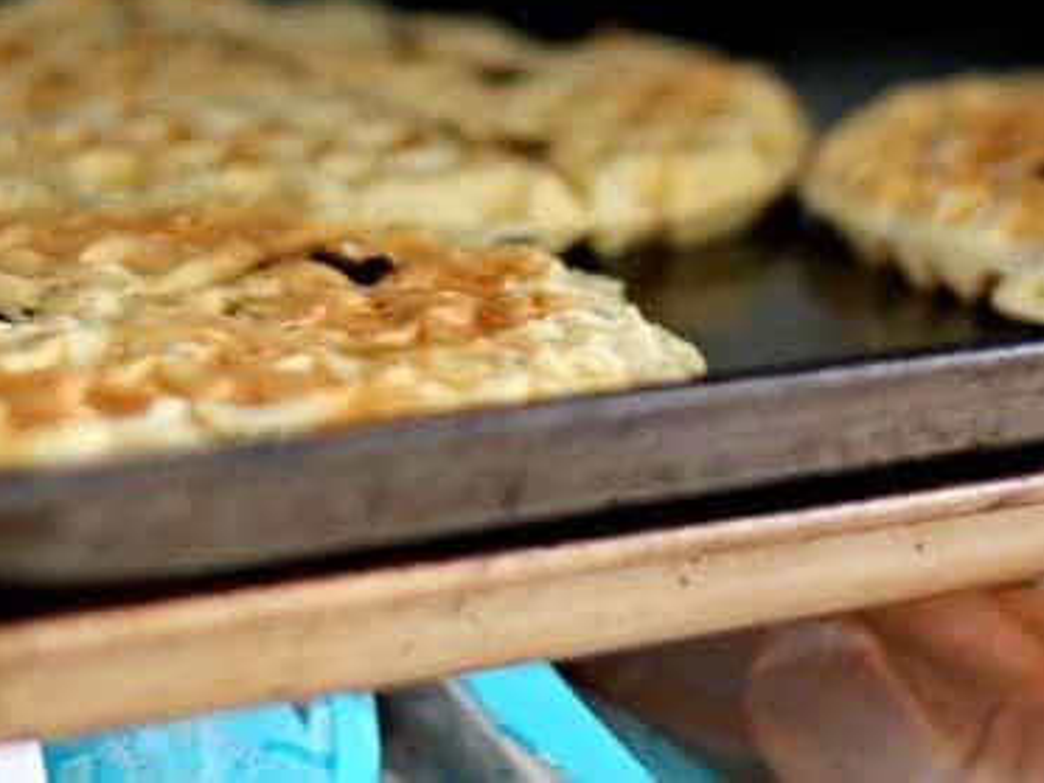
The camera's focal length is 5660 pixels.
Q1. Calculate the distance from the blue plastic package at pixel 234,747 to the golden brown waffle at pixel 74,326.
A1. About 2.0 inches.

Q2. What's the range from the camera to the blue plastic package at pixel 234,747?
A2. About 24.1 inches.

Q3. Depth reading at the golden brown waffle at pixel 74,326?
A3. About 24.7 inches.

